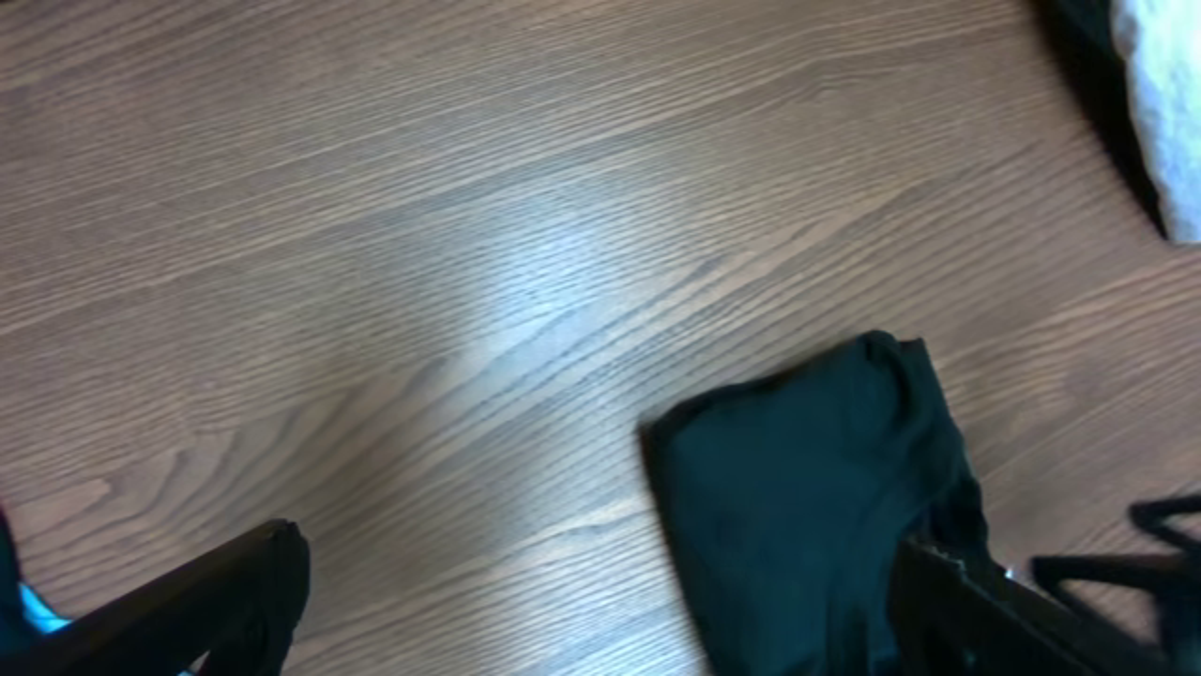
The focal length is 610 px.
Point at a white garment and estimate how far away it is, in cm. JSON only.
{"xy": [1166, 113], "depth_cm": 40.9}
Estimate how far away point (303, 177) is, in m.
0.348
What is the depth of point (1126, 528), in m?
0.453
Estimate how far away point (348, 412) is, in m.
0.348
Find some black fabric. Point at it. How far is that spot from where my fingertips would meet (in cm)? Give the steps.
Where the fingertips would meet: pixel (597, 555), depth ≈ 9.5 cm
Black fabric: pixel (807, 462), depth ≈ 37.4 cm
Forward = object depth - fingertip depth = 37.4 - 9.5 = 27.9 cm
Right of the fingertips ≈ 12.7 cm
Down from the fingertips ≈ 4.2 cm
Distance = √(forward² + right² + down²) = √(27.9² + 12.7² + 4.2²) = 30.9 cm
